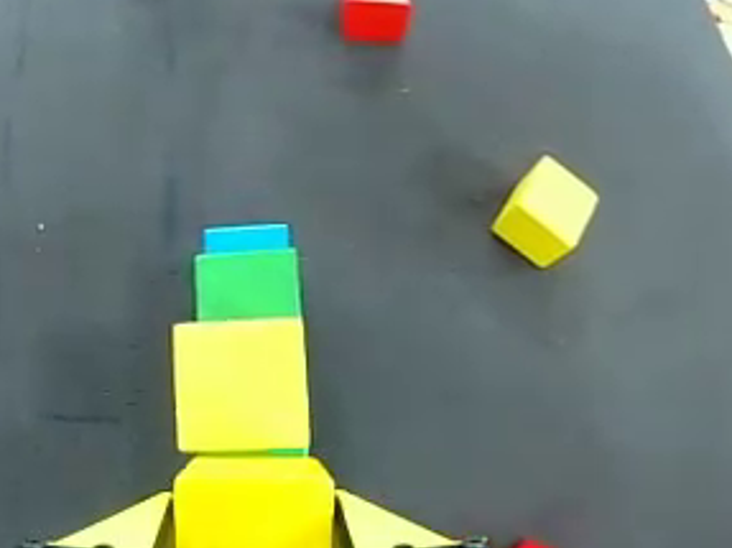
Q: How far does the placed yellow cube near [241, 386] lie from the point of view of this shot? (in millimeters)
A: Depth: 119 mm.
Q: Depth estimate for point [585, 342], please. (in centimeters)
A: About 23.1 cm.
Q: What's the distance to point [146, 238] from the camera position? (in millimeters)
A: Looks like 213 mm.
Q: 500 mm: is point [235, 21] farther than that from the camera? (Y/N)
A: N
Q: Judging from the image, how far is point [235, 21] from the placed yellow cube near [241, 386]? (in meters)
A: Approximately 0.207 m.
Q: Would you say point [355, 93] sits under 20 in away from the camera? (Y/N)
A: Y
